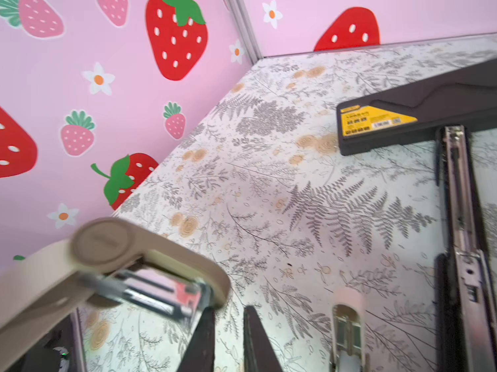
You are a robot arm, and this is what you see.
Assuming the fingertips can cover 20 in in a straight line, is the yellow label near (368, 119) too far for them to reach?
no
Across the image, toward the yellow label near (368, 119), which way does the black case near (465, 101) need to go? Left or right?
left
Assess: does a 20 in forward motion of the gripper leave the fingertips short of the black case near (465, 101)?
no
